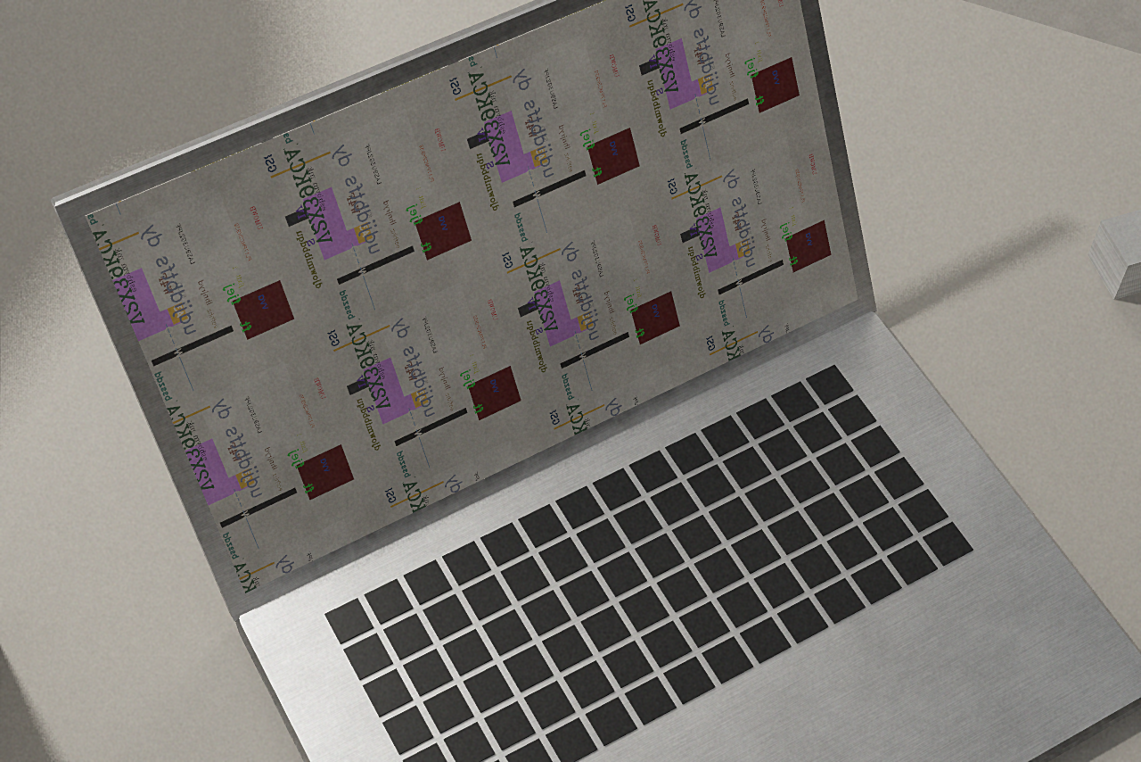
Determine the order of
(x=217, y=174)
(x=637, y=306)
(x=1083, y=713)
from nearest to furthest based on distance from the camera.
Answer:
(x=217, y=174) → (x=1083, y=713) → (x=637, y=306)

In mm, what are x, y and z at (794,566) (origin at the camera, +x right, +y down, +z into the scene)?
(98, 81, 830)

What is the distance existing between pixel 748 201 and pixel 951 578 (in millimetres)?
189

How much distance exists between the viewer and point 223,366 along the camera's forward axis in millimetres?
770

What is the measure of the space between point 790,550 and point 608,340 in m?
0.123

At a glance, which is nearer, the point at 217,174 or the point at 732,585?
the point at 217,174

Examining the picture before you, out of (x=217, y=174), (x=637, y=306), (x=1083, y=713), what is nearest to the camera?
(x=217, y=174)

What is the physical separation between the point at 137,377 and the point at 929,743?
0.357m

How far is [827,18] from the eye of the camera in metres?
1.020

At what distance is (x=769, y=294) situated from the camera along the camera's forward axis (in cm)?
87.3

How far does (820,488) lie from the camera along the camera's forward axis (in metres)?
0.850

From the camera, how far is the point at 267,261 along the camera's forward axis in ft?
2.495

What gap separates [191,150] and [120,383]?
20.1 cm

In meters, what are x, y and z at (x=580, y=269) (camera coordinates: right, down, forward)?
(0.004, -0.048, 0.825)

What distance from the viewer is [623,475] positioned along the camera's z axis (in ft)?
2.804

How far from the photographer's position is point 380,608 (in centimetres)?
81.9

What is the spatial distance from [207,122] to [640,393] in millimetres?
287

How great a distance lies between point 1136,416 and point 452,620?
1.097ft

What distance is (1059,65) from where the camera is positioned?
39.43 inches

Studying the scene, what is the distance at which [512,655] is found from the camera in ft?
2.653

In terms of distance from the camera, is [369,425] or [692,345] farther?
[692,345]

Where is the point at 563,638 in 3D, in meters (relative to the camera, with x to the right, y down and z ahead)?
(-0.003, 0.110, 0.812)
